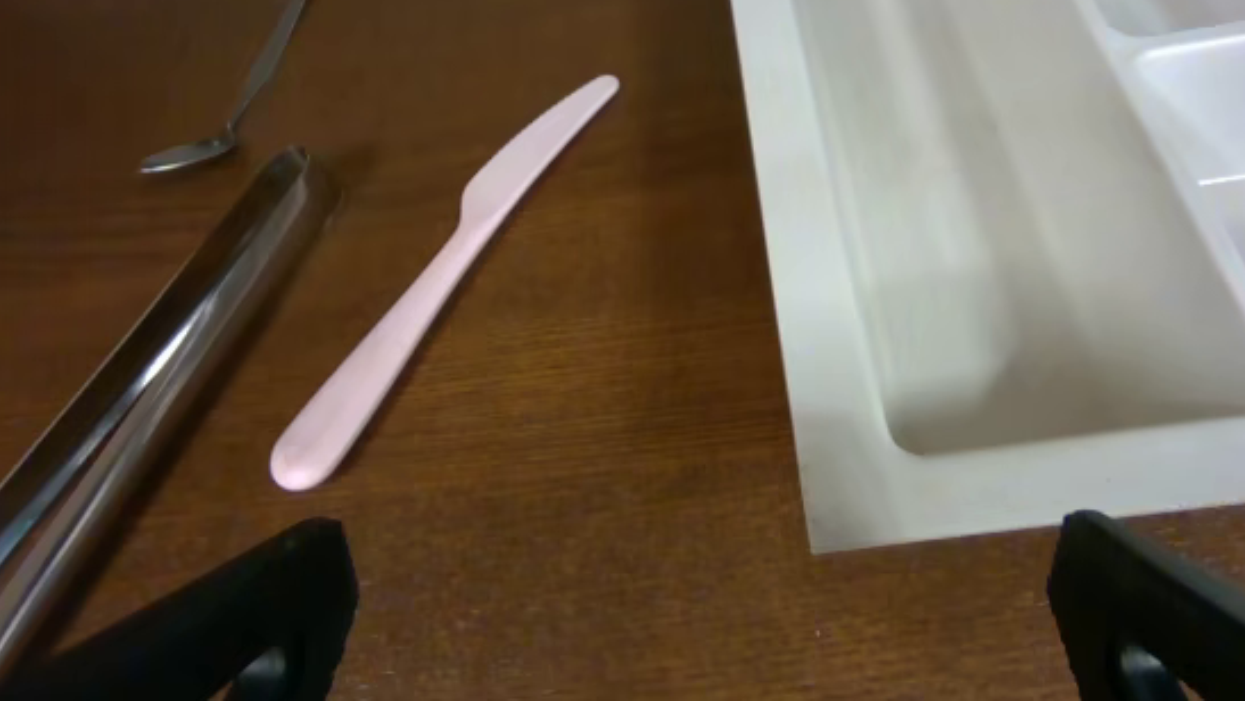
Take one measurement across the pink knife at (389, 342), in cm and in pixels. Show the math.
True size ≈ 16.5 cm
Edge pixels: (282, 486), (579, 89)
Size in pixels = sqrt((579 - 282)^2 + (486 - 89)^2) = 496 px
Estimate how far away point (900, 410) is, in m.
0.196
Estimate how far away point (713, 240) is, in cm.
23.6
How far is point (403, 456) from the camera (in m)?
0.214
